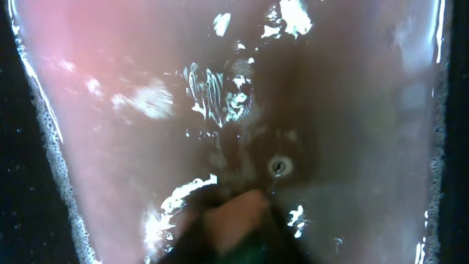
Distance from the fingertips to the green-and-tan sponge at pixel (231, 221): 0.3 cm.
